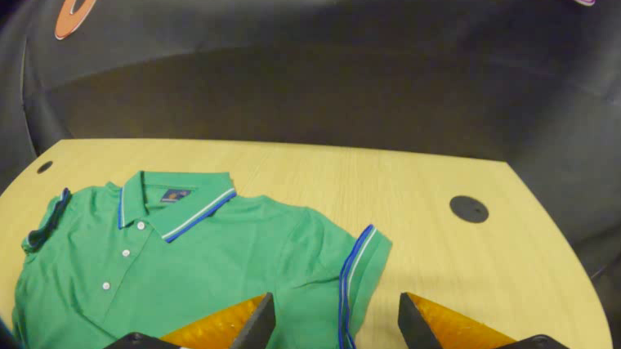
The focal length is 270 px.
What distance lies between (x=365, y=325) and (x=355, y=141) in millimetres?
305

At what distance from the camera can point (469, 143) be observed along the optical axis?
0.37 metres

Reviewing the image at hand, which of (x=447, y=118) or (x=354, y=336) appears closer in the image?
(x=354, y=336)

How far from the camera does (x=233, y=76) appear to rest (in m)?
0.34

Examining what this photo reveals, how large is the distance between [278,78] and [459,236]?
31.6 centimetres

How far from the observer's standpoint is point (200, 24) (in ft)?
0.92

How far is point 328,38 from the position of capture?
28.0cm

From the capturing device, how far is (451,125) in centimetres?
34.8

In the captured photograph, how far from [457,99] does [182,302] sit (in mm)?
416

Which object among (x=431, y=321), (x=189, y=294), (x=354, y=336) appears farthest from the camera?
(x=189, y=294)

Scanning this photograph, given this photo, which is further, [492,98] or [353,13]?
[492,98]

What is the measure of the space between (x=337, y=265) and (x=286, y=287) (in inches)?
2.01

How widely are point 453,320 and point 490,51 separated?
34.7 centimetres

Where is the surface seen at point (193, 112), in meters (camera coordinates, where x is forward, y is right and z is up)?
(0.392, -0.196, 0.117)

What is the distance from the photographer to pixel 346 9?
0.811 ft

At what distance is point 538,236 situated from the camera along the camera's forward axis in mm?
225

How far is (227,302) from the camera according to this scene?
179 mm

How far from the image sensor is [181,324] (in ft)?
0.50

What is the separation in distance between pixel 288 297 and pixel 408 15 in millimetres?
356

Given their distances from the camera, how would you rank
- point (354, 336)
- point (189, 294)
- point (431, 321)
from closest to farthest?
1. point (431, 321)
2. point (354, 336)
3. point (189, 294)

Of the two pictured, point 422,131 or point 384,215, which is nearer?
point 384,215

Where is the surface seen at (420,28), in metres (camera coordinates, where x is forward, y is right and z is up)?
(0.248, 0.125, 0.203)

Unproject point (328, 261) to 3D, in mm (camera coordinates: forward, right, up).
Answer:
(223, 15, -88)
